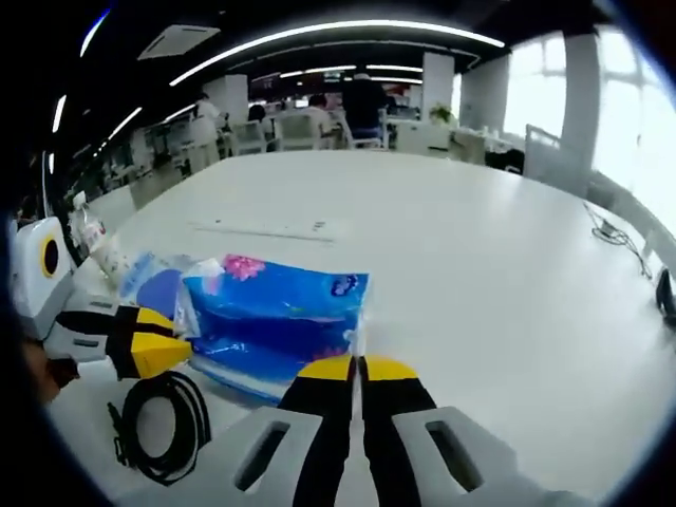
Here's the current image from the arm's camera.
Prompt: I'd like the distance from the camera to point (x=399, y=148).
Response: 256.5 cm

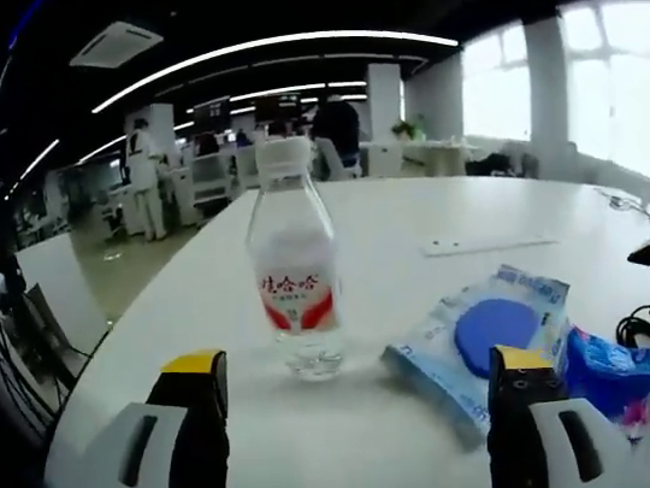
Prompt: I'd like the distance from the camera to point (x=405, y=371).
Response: 16.2 cm

